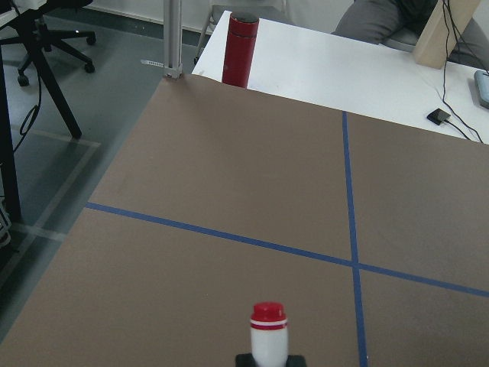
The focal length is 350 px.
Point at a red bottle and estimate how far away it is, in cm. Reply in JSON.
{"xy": [243, 23], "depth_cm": 72.8}
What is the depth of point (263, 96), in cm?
76.7
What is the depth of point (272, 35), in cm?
122.0
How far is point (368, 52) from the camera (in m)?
1.25
